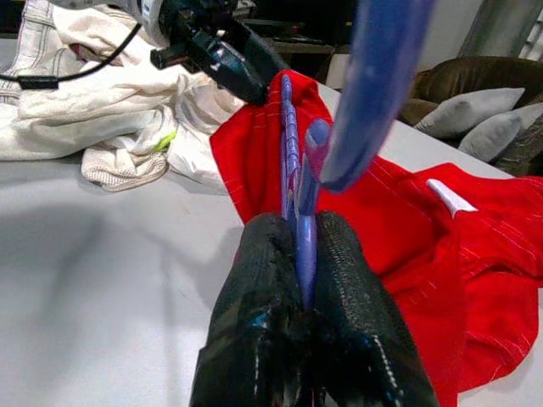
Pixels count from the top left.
**Question:** What's the depth to the surface at (198, 283)? Give it in mm. No need to be exact. Format: JSON
**Answer:** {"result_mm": 273}

**Question:** depth of the surface at (503, 155)
Give it in mm. No need to be exact. Format: JSON
**Answer:** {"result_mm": 1104}

**Question:** Is the surface at (482, 276) further back in the scene than the surface at (143, 131)? Format: JSON
**Answer:** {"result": false}

**Question:** Please tell me the depth of the surface at (111, 342) as seen from the camera. Give it in mm. No need to be exact. Format: JSON
**Answer:** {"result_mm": 223}

**Question:** Measure the straight-line distance from the surface at (143, 131) to the surface at (198, 283). Give it in mm. No need to be exact. Format: JSON
**Answer:** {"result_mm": 216}

**Question:** Compute the depth of the surface at (217, 68) in camera coordinates. Give it in mm. No need to be exact. Format: JSON
**Answer:** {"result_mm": 234}

**Question:** Is the surface at (109, 350) less than 100 mm from the camera? Format: JSON
**Answer:** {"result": false}

**Question:** how far apart the surface at (217, 68) and the surface at (503, 155)
Give it in mm. No need to be exact. Format: JSON
**Answer:** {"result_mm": 1173}

